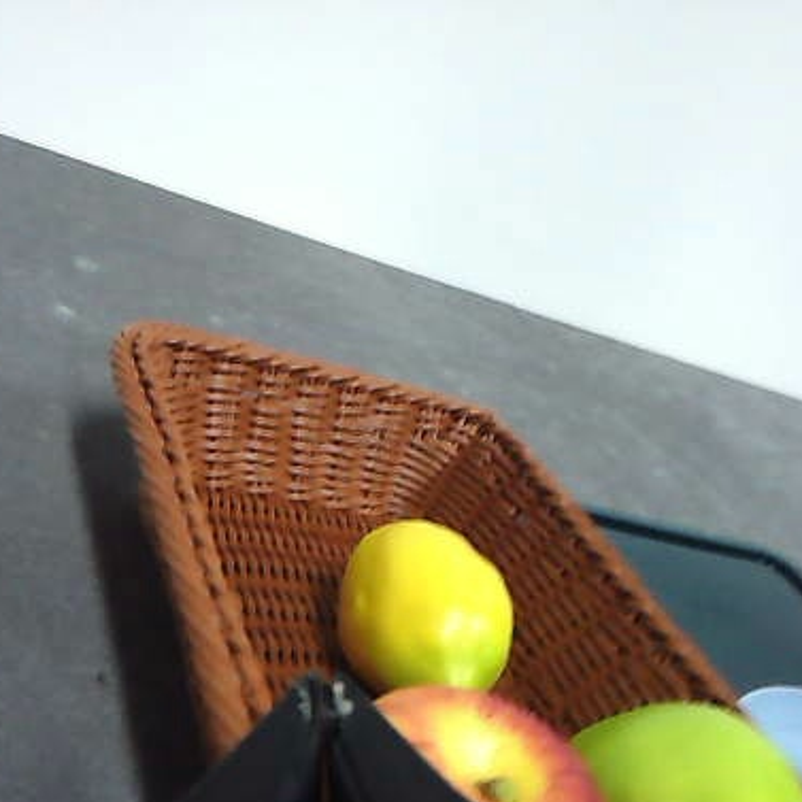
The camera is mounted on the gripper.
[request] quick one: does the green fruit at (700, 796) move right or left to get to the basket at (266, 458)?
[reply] left
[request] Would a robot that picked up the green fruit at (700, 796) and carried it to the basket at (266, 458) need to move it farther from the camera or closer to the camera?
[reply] farther
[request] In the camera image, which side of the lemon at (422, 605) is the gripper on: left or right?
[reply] left
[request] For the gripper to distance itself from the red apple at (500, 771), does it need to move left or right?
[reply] left
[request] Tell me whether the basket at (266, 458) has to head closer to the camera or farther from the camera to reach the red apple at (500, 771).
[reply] closer
